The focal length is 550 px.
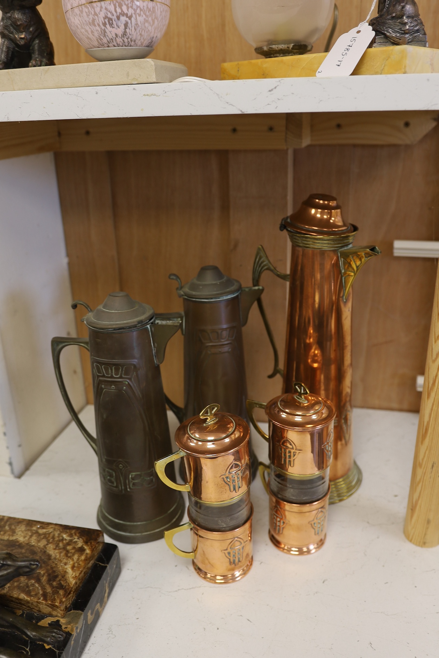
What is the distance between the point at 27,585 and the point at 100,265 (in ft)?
1.89

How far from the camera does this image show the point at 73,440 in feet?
3.32

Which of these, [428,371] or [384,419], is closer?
[428,371]

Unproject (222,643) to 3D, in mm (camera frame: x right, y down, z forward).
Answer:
(4, 349, 612)

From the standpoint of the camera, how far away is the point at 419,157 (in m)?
0.90

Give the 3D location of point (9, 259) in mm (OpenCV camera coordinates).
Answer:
(-320, -106, 840)

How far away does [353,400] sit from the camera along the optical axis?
108cm

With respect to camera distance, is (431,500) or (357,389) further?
(357,389)

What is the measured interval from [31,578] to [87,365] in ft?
1.69

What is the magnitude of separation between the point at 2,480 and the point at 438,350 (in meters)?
0.70

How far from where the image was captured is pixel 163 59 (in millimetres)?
879

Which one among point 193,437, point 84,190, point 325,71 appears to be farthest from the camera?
point 84,190

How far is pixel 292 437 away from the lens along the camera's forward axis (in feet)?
2.21

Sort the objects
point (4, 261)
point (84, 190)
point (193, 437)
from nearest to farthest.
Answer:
point (193, 437) → point (4, 261) → point (84, 190)

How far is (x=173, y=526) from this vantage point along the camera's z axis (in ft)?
2.54

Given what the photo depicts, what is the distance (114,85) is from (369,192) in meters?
0.52

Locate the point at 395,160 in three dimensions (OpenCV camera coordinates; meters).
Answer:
(0.29, -0.28, 0.91)

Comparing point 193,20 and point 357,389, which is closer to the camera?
point 193,20

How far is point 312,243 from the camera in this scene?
0.72 metres

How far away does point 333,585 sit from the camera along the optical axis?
684 mm

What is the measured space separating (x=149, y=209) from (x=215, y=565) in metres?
0.61

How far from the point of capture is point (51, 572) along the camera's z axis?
0.64 m

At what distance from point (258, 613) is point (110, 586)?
7.2 inches
